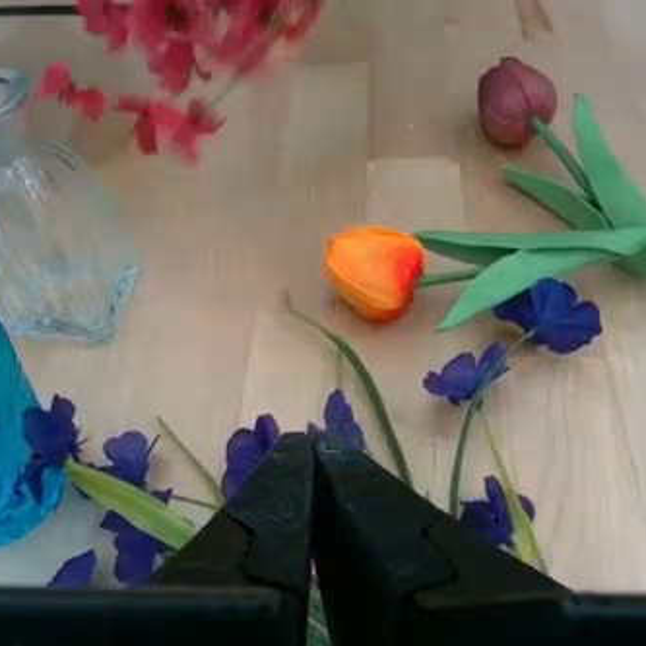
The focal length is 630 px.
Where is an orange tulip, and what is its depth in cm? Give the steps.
Position in the image: (375, 255)
Edges: (324, 263), (415, 281)
Apparent size = √((415 - 324)² + (281 - 263)²) = 93 px
Physical size ≈ 3.8 cm
Depth = focal length · physical size / apparent size = 630 · 3.8 / 93 = 25.7 cm
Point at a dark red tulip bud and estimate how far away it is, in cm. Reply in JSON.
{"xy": [518, 96], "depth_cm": 30.4}
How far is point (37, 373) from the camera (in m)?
0.285
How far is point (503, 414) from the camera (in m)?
0.237
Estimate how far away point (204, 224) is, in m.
0.329
